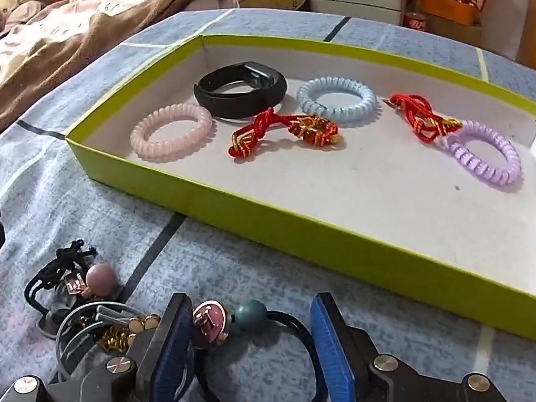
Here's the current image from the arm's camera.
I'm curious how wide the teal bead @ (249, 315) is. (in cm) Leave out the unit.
1.3
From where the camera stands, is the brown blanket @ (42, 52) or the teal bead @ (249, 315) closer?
teal bead
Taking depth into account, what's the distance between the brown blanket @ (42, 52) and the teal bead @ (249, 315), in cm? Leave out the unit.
79.5
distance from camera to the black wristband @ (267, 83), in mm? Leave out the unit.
205
